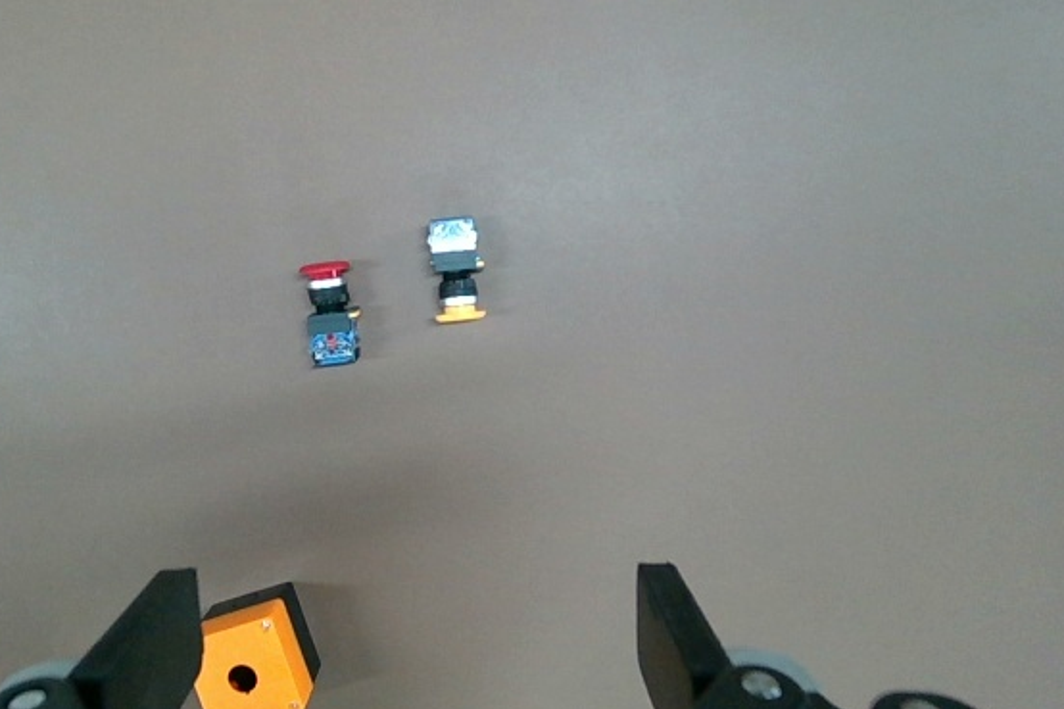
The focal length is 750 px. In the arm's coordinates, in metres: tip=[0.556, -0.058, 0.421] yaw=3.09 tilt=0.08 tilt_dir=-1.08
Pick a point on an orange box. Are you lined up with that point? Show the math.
Orange box: pixel (260, 656)
Going straight down, the gripper lands at: (471, 359)
Error right in the picture ~ -0.154 m
Error up in the picture ~ -0.210 m
Picture right, in the arm's axes = (cos(yaw), sin(yaw)) = (cos(3.09), sin(3.09)) = (-0.999, 0.052)
Picture up, in the arm's axes = (-sin(yaw), cos(yaw)) = (-0.052, -0.999)
Move = error right * picture right + error up * picture up = -0.154 * (-0.999, 0.052) + (-0.210) * (-0.052, -0.999) = (0.165, 0.202) m
Target = tip + move = (0.556, -0.058) + (0.165, 0.202) = (0.721, 0.144) m
Length of the move = sqrt(0.165**2 + 0.202**2) = 0.261 m
Lined up (within 0.02 m)? 0.261 >= 0.02, so no
